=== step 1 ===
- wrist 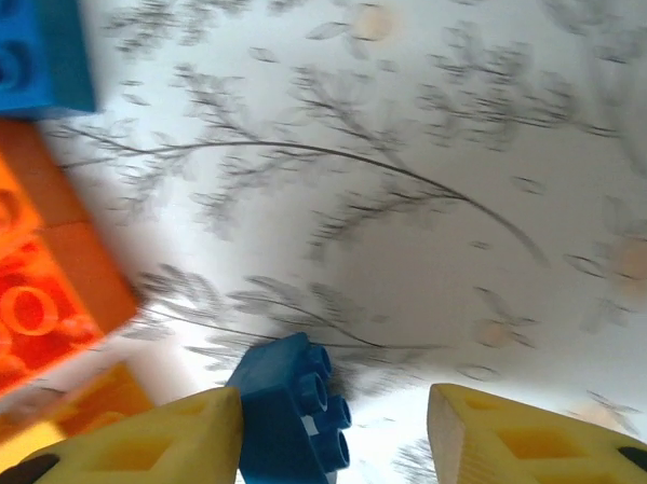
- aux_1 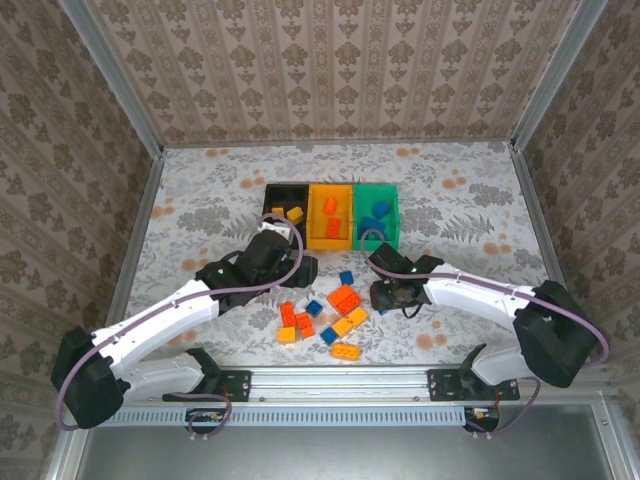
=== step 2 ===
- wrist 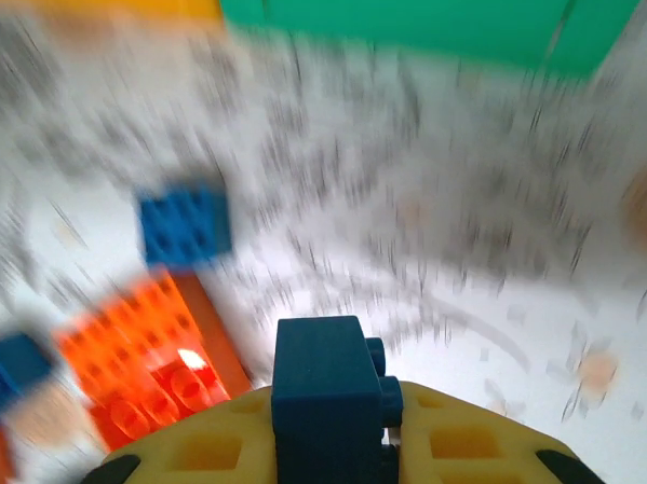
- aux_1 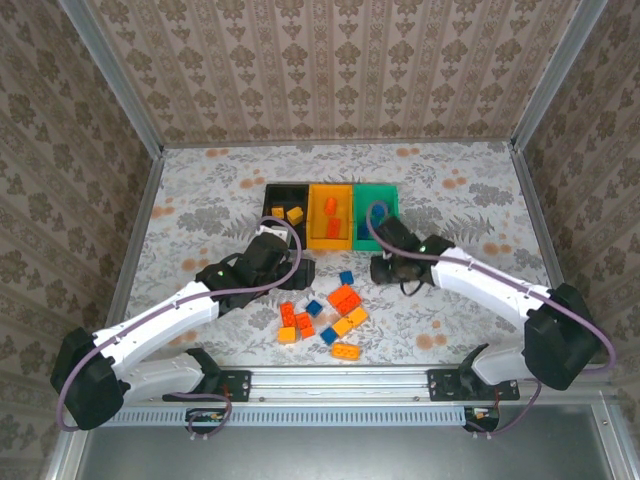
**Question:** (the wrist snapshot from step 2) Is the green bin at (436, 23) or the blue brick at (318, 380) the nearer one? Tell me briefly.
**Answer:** the blue brick

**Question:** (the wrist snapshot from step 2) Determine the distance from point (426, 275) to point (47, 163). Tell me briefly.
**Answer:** Close to 7.2 inches.

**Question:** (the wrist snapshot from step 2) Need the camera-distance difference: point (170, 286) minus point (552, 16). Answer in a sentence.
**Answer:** Depth difference is 2.1 inches.

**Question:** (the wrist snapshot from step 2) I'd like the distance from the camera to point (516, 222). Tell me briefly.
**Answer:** Looks like 6.3 inches.

